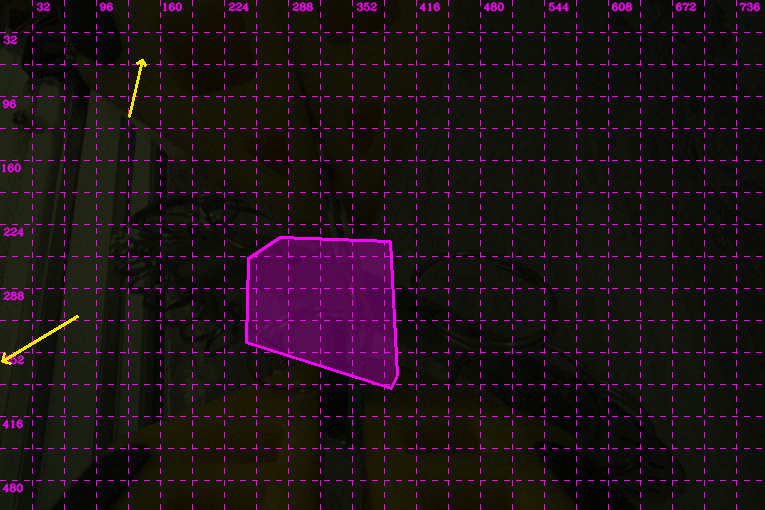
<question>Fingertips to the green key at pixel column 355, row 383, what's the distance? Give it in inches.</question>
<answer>0.6</answer>
